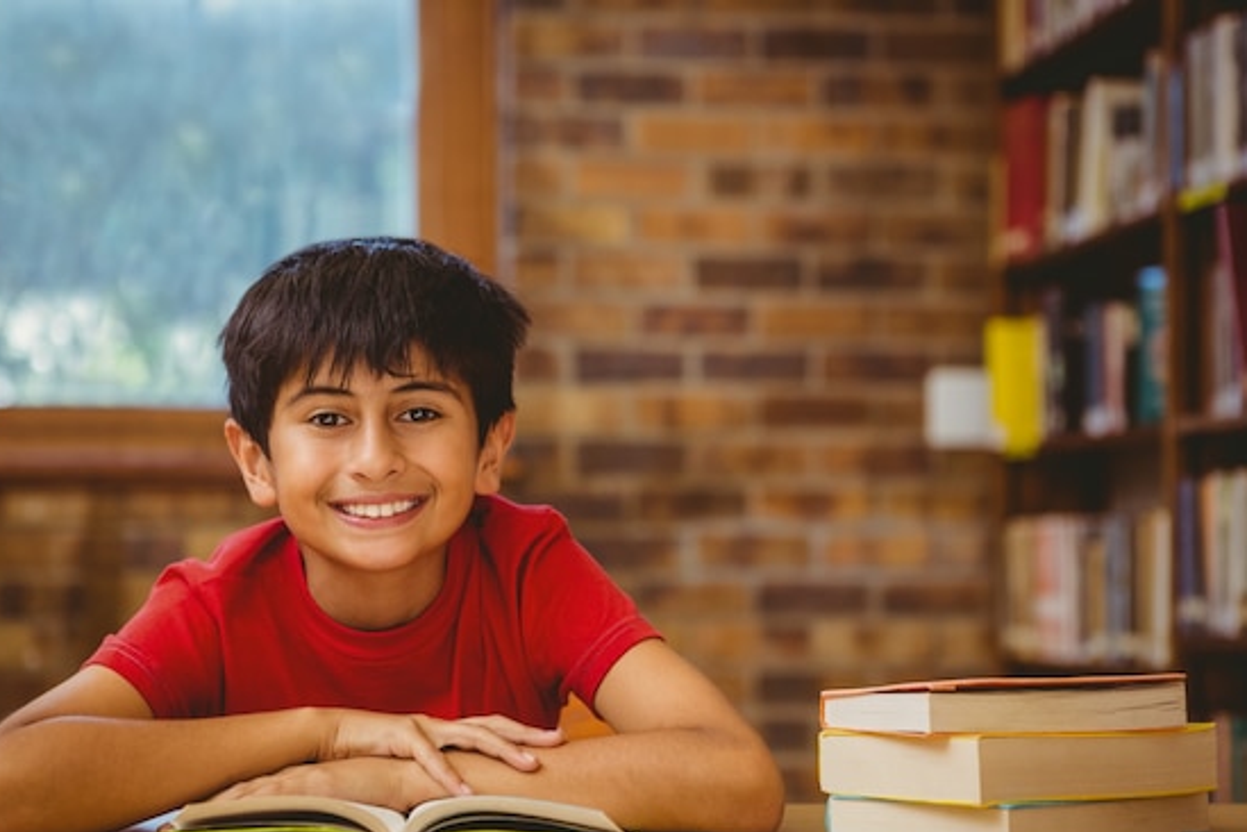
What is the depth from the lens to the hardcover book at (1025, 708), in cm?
124.7
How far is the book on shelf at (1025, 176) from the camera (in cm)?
368.8
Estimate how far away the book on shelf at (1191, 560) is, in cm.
305.1
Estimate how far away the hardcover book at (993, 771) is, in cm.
124.6
